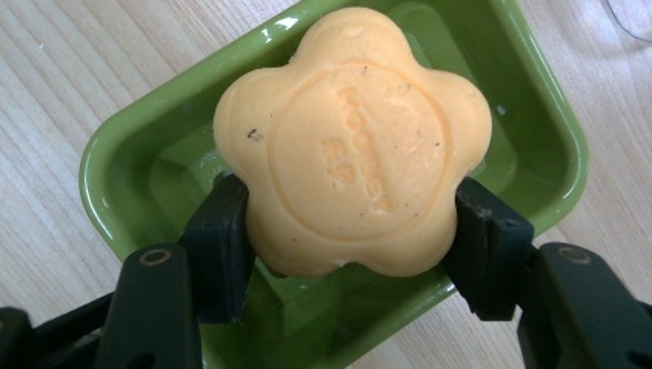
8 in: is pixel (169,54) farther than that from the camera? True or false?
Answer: False.
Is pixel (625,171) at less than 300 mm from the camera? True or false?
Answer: True.
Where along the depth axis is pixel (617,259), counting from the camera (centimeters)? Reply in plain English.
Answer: From the viewpoint of this photo, pixel (617,259) is 14 cm away.
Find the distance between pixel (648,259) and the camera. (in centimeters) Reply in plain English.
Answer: Pixel (648,259) has a depth from the camera of 14 cm.
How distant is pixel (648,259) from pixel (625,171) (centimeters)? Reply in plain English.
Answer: The Euclidean distance from pixel (625,171) to pixel (648,259) measures 4 cm.
